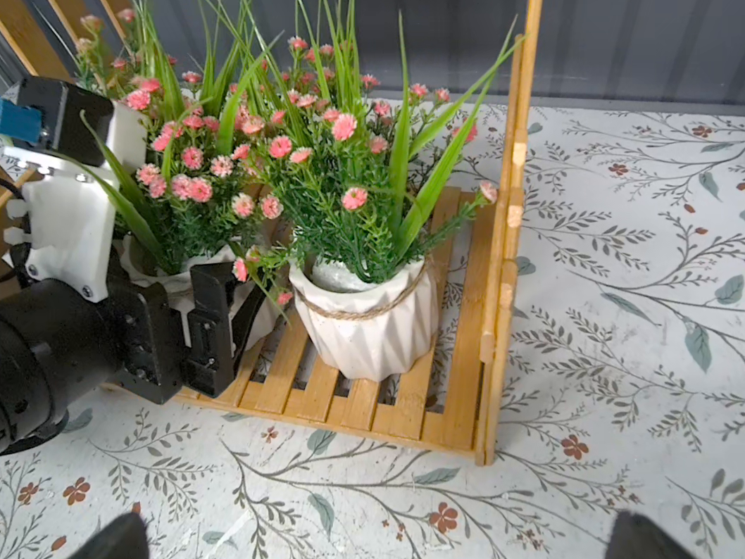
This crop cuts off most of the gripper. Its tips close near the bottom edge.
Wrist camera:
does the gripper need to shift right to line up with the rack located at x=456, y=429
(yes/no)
Yes
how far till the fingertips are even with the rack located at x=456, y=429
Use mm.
161
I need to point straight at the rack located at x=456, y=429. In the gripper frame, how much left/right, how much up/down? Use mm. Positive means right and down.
[39, 122]
